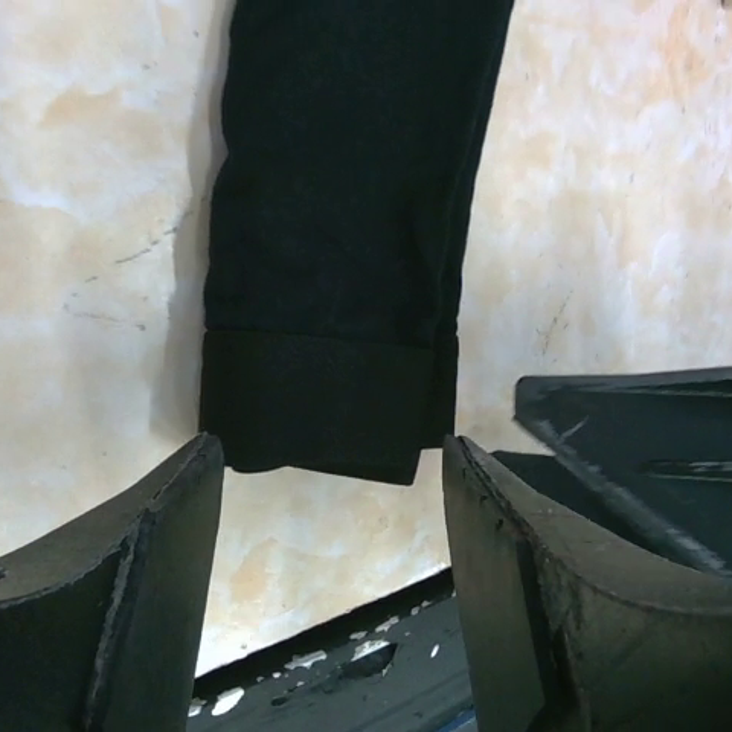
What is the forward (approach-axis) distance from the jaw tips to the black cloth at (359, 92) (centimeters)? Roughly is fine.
11cm forward.
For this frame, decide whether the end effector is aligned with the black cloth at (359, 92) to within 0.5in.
No.
